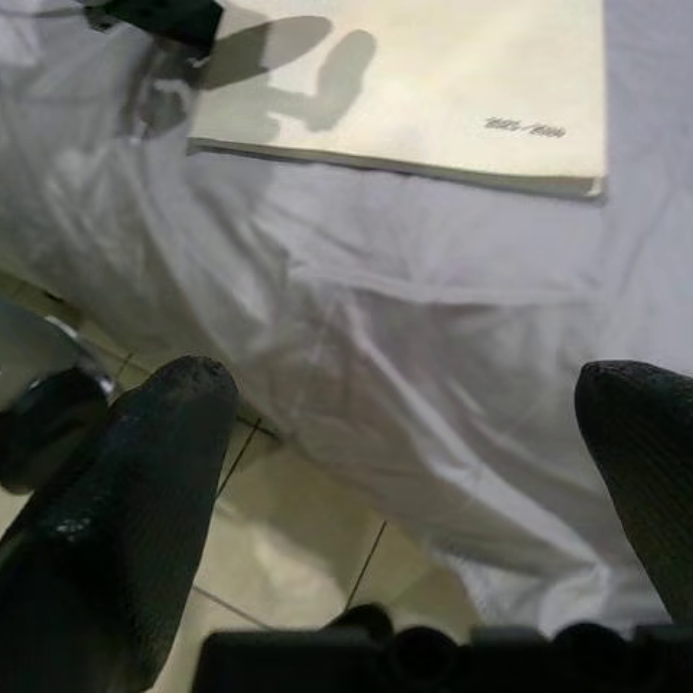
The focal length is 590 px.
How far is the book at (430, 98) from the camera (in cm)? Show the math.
Actual size ≈ 20.0 cm
Edge pixels: (198, 98), (604, 98)
Size in the image = 604 - 198 = 406 px
Distance from the camera = focal length * actual size / size in the image = 590 * 20.0 / 406 = 29.1 cm
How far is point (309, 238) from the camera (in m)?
0.277
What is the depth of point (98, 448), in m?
0.068
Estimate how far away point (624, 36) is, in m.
0.297
